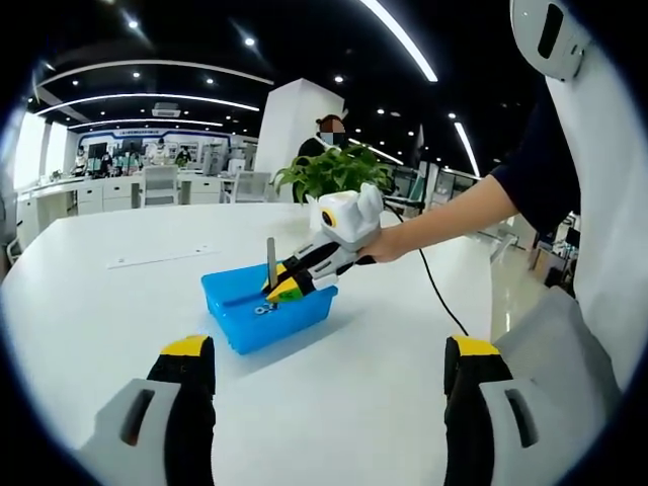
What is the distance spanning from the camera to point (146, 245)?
15.46 inches

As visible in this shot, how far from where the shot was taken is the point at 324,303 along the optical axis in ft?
0.969

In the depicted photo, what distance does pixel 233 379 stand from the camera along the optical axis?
175mm

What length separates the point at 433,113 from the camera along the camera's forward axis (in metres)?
3.262

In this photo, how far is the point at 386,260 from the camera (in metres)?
0.320

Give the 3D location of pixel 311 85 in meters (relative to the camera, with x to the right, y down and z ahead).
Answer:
(-0.286, -2.657, 2.879)

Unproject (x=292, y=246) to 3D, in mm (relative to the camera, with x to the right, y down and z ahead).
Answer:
(-102, 9, 594)

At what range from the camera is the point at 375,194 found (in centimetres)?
25.4

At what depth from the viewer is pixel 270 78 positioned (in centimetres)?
299.4

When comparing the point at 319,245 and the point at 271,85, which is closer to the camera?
the point at 319,245

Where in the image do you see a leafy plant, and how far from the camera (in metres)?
[334, 173], 0.629 metres

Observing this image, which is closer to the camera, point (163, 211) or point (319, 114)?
point (163, 211)

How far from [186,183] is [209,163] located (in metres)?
0.886

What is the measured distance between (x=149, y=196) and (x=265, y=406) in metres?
2.569

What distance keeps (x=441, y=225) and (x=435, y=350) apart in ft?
0.620

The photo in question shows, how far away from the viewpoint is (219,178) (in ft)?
7.728

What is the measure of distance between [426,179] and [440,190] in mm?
4029
